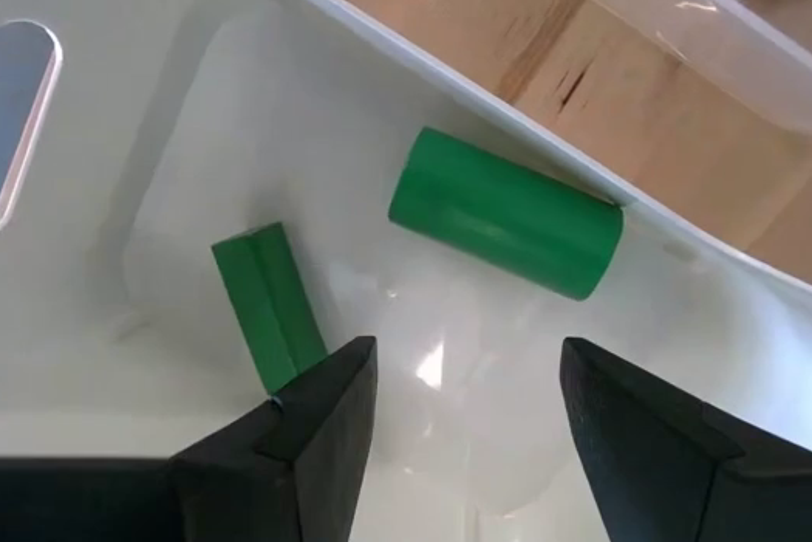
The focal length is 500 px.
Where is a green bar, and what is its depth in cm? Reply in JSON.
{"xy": [254, 257], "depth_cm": 15.2}
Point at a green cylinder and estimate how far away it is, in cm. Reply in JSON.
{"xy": [478, 202], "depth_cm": 13.7}
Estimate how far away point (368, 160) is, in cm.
16.4
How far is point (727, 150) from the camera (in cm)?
15.4
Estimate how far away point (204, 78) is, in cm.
16.1
